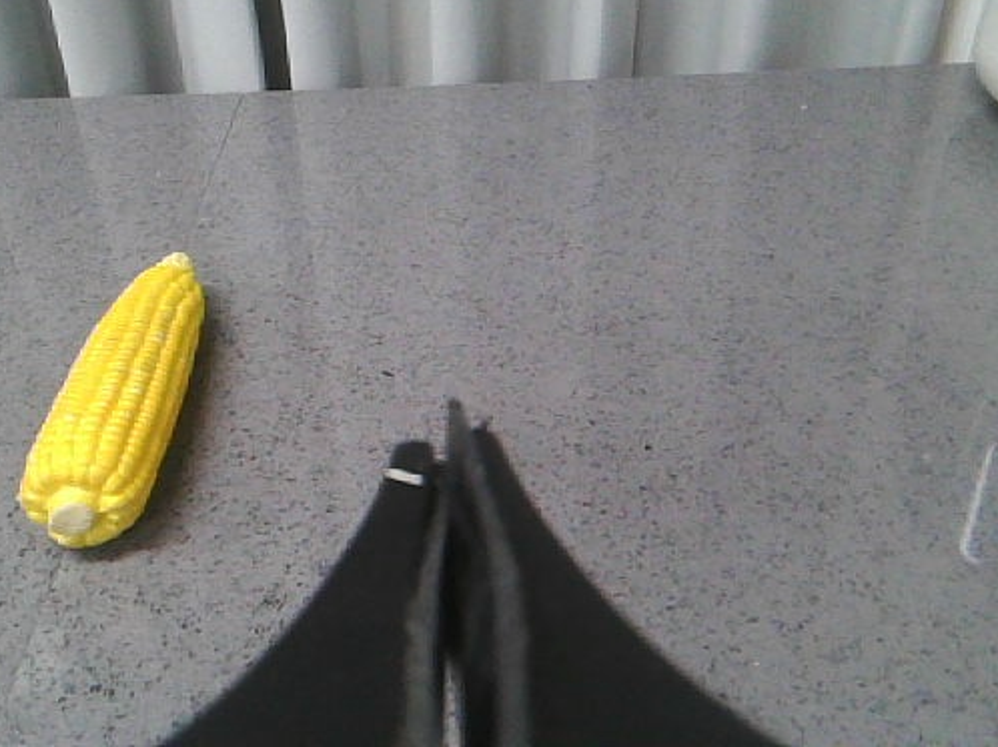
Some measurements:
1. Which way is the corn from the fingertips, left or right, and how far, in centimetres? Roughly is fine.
left 13
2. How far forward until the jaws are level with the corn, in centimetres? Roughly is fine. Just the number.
22
